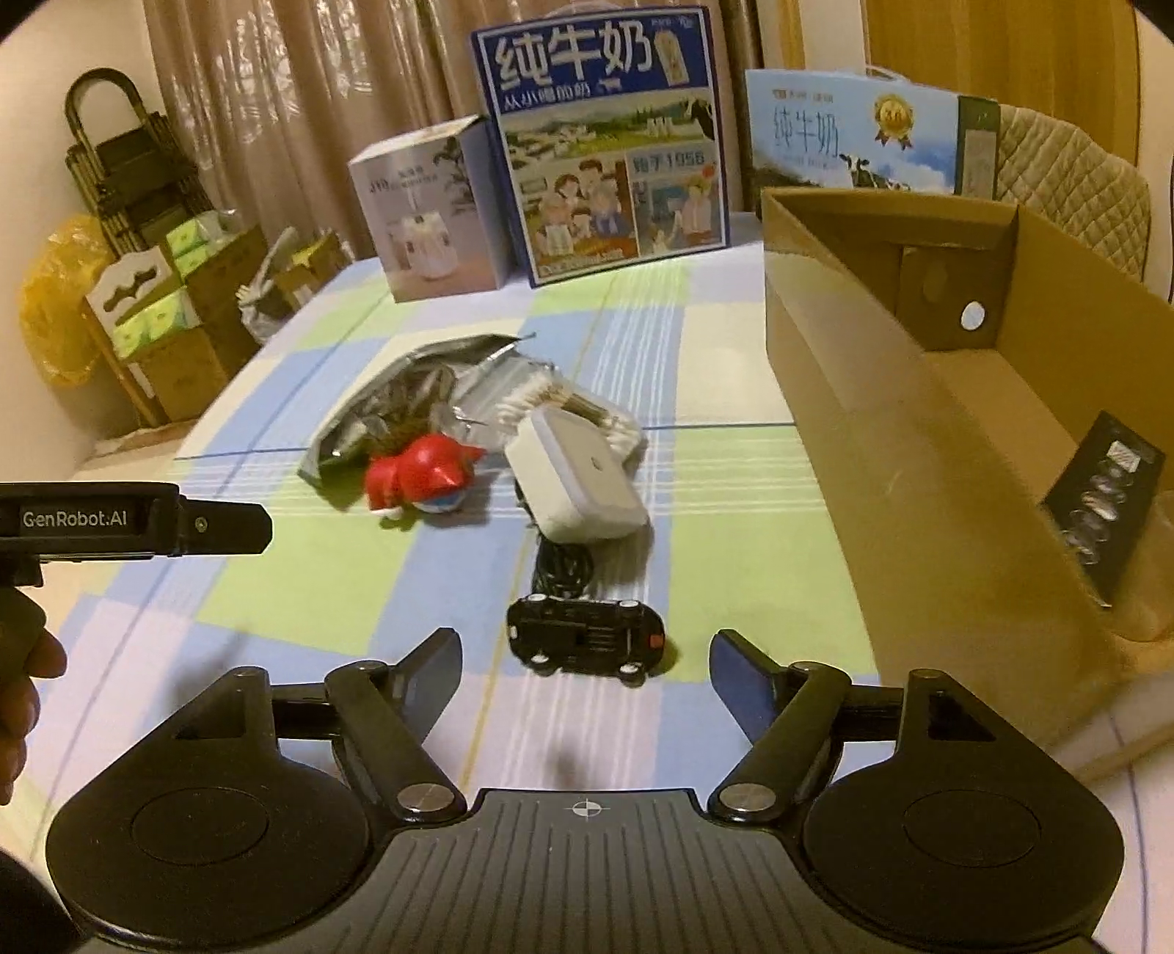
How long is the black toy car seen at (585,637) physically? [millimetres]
66 millimetres
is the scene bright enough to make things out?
yes, the room is lit well enough to see the things on the table clearly.
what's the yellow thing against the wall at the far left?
a yellow plastic bag
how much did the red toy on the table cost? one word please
unknown
